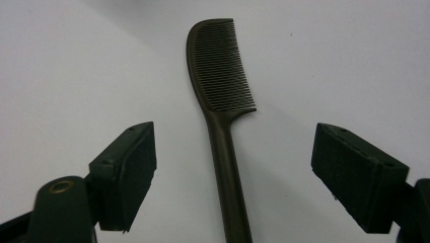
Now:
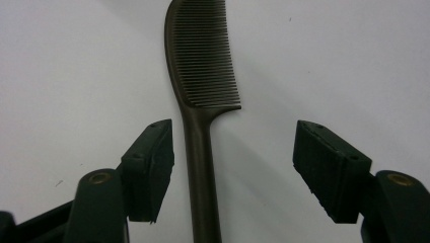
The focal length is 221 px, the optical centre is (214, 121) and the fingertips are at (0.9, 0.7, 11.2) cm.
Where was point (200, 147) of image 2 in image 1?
[224, 146]
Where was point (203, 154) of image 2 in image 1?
[227, 153]
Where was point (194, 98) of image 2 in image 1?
[214, 103]
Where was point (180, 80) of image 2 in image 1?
[201, 88]
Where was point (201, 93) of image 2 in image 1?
[220, 99]
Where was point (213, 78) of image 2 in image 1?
[229, 86]
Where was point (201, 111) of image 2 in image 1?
[221, 115]
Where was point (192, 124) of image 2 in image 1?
[215, 126]
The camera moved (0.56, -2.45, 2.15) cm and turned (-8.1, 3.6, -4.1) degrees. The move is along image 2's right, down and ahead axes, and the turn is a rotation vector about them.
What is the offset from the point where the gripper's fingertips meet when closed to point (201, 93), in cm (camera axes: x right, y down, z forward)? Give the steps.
Match in image 1: (220, 99)
Lens distortion: small
With the camera's turn undone = (220, 99) rotated by (8.1, -3.6, 4.1) degrees = (209, 67)
Disparity in y = 67 - 93 = -26 px
Pixels from centre = 67 - 121 = -54 px
Depth = (focal length * move down - pixels from centre * move ahead) / disparity = (221 * (-2.45) - (-54) * 2.15) / (-26) = (-541.45 - (-116.1)) / (-26) = -425.35 / (-26) = 16.4 cm
Right of the camera = (x - centre x) * depth / focal length = (201 - 214) * 16.4 / 221 = -1.0 cm
Down from the camera = (y - centre y) * depth / focal length = (93 - 121) * 16.4 / 221 = -2.1 cm
From the fingertips = (right, down, depth) - fingertips = (-1.0, -2.1, 16.4) - (0.9, 0.7, 11.2) = (-1.9, -2.8, 5.2) cm
Is that point where the fingertips would close? no
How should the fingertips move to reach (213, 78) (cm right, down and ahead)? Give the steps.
Match in image 1: (229, 86)
Lens distortion: small
With the camera's turn undone = (229, 86) rotated by (8.1, -3.6, 4.1) degrees = (219, 54)
Disparity in y = 54 - 78 = -24 px
Pixels from centre = 54 - 121 = -67 px
Depth = (focal length * move down - pixels from centre * move ahead) / disparity = (221 * (-2.45) - (-67) * 2.15) / (-24) = (-541.45 - (-144.05)) / (-24) = -397.4 / (-24) = 16.6 cm
Right of the camera = (x - centre x) * depth / focal length = (213 - 214) * 16.6 / 221 = -0.1 cm
Down from the camera = (y - centre y) * depth / focal length = (78 - 121) * 16.6 / 221 = -3.2 cm
From the fingertips = (right, down, depth) - fingertips = (-0.1, -3.2, 16.6) - (0.9, 0.7, 11.2) = (-1.0, -3.9, 5.4) cm
Is that point where the fingertips would close? no
